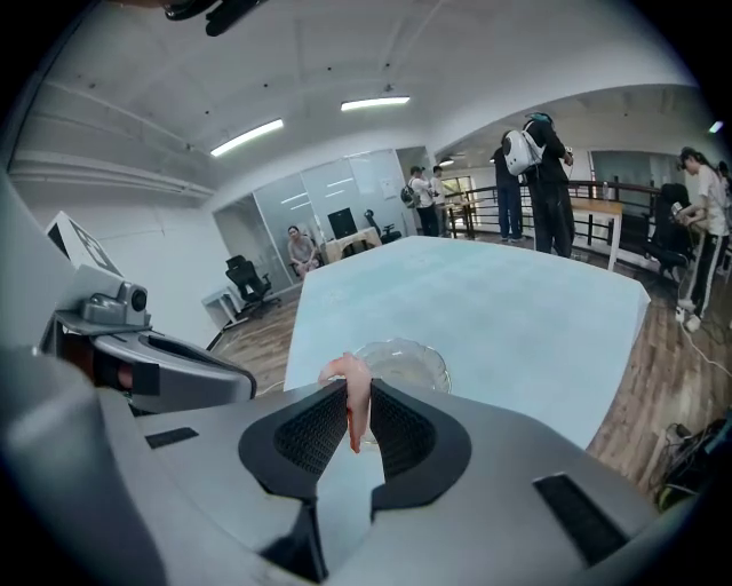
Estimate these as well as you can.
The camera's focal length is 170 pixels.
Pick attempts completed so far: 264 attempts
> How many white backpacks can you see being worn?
I can see one white backpack being worn.
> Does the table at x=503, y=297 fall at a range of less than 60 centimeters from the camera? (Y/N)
Y
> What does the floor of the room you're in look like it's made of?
The floor looks like it's made of wood planks.
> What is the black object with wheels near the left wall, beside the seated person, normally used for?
Sitting on
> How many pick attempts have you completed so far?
264 attempts
